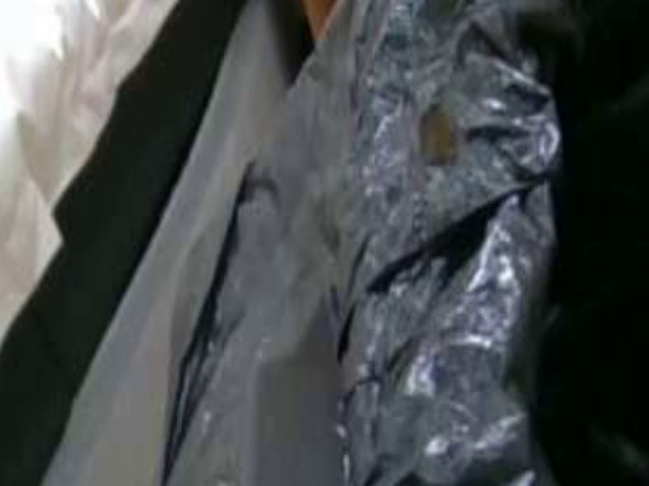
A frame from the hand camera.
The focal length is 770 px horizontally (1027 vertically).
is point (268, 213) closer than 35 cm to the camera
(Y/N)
Y.
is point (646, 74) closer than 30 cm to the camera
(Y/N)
Y.
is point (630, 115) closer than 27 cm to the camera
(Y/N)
Y.
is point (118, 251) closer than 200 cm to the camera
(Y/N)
Y.
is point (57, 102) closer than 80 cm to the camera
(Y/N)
Y.
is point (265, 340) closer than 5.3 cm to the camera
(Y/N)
N.
